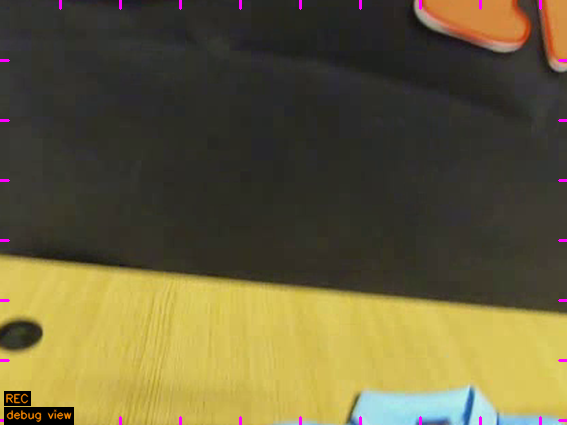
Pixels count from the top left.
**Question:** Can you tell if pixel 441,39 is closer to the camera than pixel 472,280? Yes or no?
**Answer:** Yes

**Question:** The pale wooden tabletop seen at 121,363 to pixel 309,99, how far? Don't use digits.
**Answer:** Thirty-four centimetres

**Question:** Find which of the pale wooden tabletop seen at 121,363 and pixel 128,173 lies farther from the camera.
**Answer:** Pixel 128,173

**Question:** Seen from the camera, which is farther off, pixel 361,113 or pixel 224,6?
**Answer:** Pixel 361,113

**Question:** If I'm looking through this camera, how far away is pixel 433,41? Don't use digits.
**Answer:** Thirty-seven centimetres

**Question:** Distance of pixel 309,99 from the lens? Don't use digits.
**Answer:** Forty-one centimetres

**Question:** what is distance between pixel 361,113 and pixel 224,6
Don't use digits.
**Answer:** Seventeen centimetres

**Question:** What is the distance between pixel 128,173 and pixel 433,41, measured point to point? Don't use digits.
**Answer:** Thirty-five centimetres

